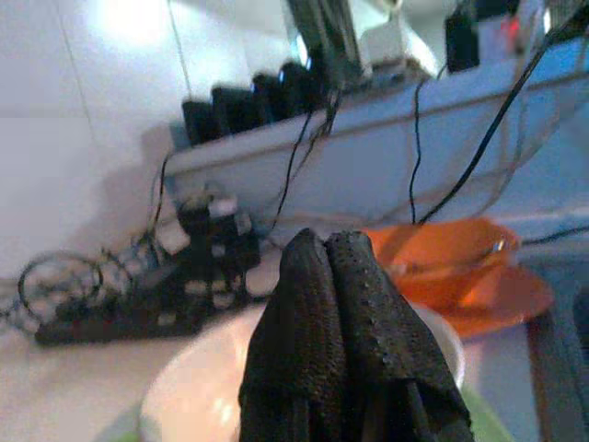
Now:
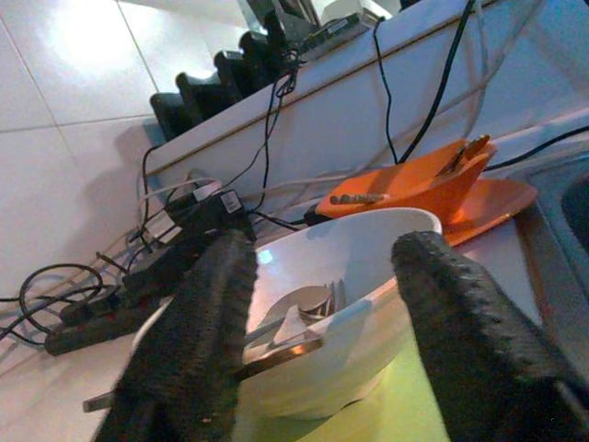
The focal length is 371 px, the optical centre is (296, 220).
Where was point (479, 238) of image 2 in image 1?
[487, 330]
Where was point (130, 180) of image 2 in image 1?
[147, 179]
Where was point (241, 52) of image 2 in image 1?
[281, 77]
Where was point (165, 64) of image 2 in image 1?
[202, 70]
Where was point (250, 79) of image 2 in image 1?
[284, 102]
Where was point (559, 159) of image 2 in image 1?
[576, 255]
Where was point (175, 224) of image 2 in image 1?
[184, 232]
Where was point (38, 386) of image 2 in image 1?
[22, 382]
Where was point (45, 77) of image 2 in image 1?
[85, 66]
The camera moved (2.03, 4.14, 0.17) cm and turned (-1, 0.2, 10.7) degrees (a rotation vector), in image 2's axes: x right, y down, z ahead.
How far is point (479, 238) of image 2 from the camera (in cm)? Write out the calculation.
Same point in image 1: (487, 330)
Lens distortion: small
Corrected for the turn = (487, 330) rotated by (1, -0.2, -10.7) degrees = (501, 286)
Disparity in y = 286 - 238 = 48 px
Pixels from centre = 286 - 220 = 66 px
Depth = (focal length × move down - pixels from centre × move ahead) / disparity = (371 × 4.14 - 66 × 0.17) / 48 = (1535.94 - 11.22) / 48 = 1524.72 / 48 = 31.8 cm
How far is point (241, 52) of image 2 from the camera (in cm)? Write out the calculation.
Same point in image 1: (281, 77)
Lens distortion: small
Corrected for the turn = (281, 77) rotated by (1, -0.2, -10.7) degrees = (253, 75)
Disparity in y = 75 - 52 = 23 px
Pixels from centre = 75 - 220 = -145 px
Depth = (focal length × move down - pixels from centre × move ahead) / disparity = (371 × 4.14 - (-145) × 0.17) / 23 = (1535.94 - (-24.65)) / 23 = 1560.59 / 23 = 67.9 cm
